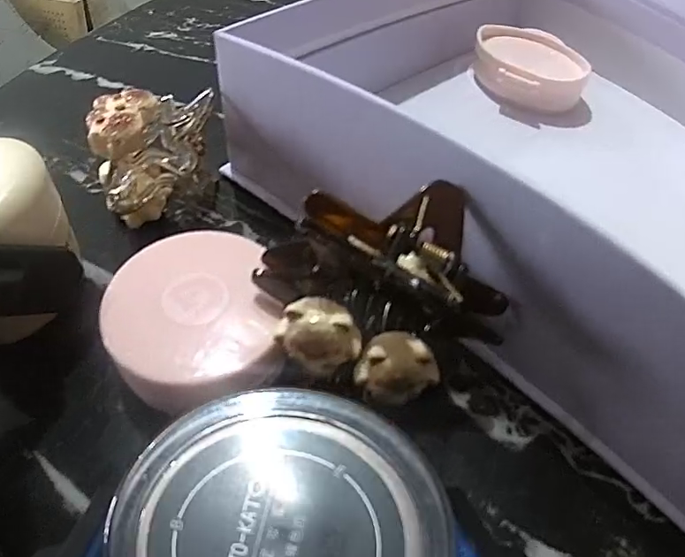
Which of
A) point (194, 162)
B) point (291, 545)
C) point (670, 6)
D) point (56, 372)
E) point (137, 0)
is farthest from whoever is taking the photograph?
point (137, 0)

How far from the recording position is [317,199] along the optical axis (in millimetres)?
120

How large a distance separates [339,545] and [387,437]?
2.3 cm

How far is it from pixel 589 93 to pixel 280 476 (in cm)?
26.4

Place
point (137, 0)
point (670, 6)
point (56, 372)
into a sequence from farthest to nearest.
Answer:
1. point (137, 0)
2. point (670, 6)
3. point (56, 372)

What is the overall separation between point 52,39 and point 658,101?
961 mm

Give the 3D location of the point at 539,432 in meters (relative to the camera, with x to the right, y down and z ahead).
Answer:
(0.055, 0.040, 0.138)

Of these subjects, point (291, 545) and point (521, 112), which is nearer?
point (291, 545)

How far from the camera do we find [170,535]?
8.6cm

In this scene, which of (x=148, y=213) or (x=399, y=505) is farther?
(x=148, y=213)

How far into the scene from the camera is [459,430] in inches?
5.42

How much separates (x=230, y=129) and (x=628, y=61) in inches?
9.15

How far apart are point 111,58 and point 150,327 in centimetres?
21.9

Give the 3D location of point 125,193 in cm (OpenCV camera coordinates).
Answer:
(-6.9, -2.9, 16.4)

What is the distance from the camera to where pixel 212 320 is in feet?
0.422

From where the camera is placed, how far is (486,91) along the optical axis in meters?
0.249

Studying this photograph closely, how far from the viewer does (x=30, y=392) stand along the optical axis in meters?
0.136

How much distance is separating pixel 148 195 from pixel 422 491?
0.127 metres

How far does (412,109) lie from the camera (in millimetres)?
231

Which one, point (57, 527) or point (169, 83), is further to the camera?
point (169, 83)

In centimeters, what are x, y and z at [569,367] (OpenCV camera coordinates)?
(5.8, 2.1, 12.8)

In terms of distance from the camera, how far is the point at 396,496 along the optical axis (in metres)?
0.094

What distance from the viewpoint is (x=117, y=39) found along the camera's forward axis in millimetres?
293
